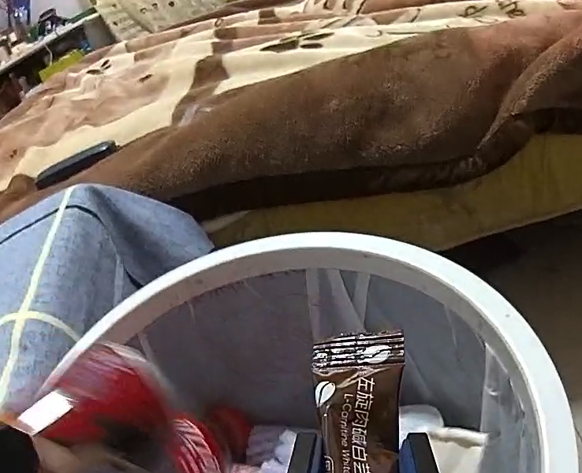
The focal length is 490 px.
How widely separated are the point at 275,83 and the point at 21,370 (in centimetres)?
46.8

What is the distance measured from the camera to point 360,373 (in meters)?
0.122

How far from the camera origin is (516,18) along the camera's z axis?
24.61 inches

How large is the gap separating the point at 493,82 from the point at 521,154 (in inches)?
3.81

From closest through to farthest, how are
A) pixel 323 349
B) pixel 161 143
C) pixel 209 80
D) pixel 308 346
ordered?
pixel 323 349 → pixel 308 346 → pixel 161 143 → pixel 209 80

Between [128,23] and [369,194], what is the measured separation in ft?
7.447

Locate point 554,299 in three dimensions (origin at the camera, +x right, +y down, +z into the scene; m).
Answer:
(0.465, 0.097, 0.767)

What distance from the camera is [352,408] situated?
0.115 m

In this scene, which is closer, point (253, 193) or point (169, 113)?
point (253, 193)

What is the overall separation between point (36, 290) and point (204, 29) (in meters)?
1.259

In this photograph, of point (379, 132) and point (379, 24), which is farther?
point (379, 24)

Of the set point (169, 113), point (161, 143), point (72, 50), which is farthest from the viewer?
point (72, 50)

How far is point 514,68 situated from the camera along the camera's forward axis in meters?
0.546

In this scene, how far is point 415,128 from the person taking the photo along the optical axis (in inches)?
21.68

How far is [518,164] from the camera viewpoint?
0.555 meters

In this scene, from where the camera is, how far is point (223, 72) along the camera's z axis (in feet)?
2.725

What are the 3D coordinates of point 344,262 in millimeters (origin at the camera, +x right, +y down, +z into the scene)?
(25, 13, 232)

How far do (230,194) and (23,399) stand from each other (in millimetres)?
374

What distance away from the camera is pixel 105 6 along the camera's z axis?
220.8 cm

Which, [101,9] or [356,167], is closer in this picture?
[356,167]

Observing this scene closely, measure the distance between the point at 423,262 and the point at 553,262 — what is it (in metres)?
0.772

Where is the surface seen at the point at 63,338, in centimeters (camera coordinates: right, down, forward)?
(-14.9, 5.9, 28.7)

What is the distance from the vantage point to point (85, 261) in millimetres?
368
